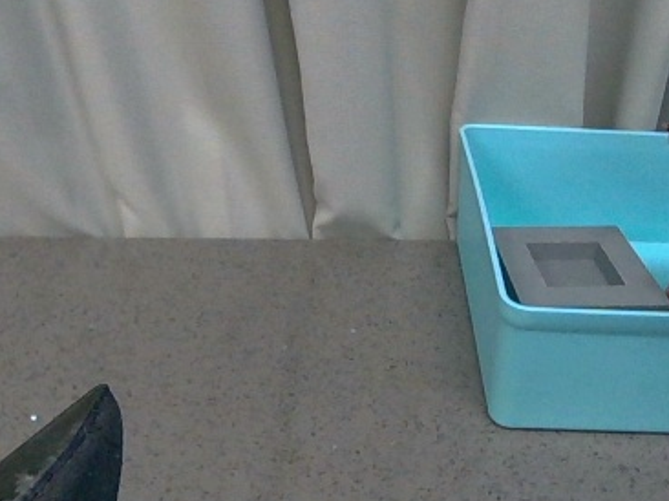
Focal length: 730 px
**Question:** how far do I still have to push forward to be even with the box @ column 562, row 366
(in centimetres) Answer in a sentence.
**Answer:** The approach-axis offset between the TCP and the box @ column 562, row 366 is 25.1 centimetres.

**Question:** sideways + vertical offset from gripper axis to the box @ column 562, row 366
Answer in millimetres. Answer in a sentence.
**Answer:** In gripper coordinates, pointing the fingers straight at the box @ column 562, row 366 calls for a shift of 111 millimetres right and 187 millimetres down.

